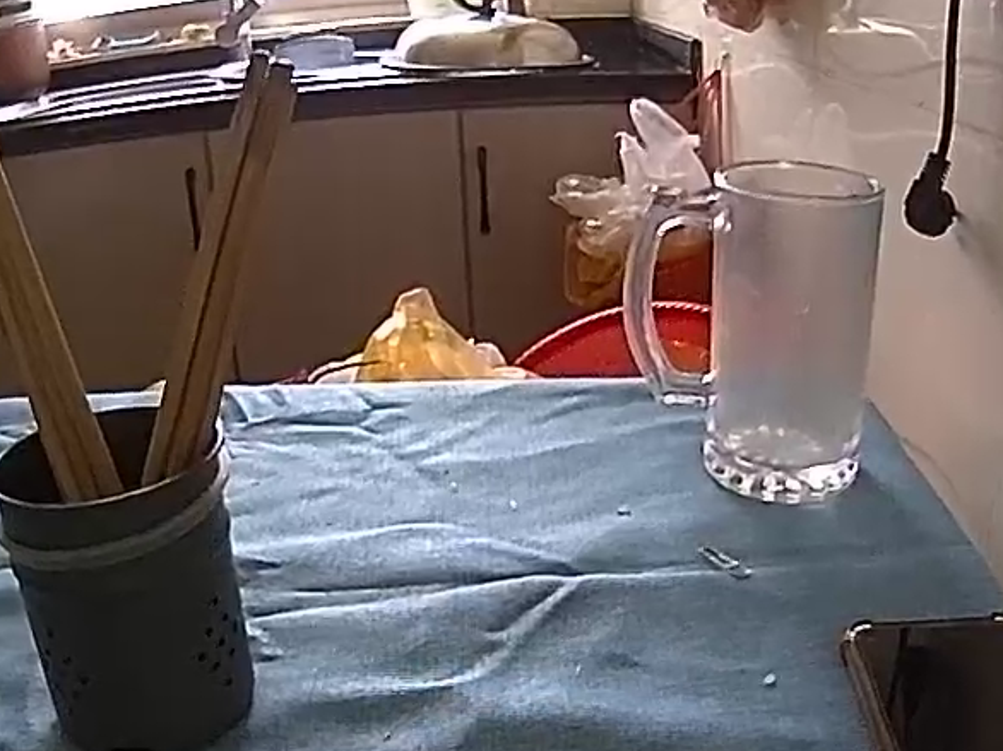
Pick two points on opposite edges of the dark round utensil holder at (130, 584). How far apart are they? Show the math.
Actual size ≈ 7.1 cm
Opposite edges: (27, 615), (231, 557)
Size in pixels = √((231 − 27)² + (615 − 557)²) = 212 px
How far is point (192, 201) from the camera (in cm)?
149.2
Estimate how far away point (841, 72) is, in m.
0.834
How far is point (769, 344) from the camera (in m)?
0.467
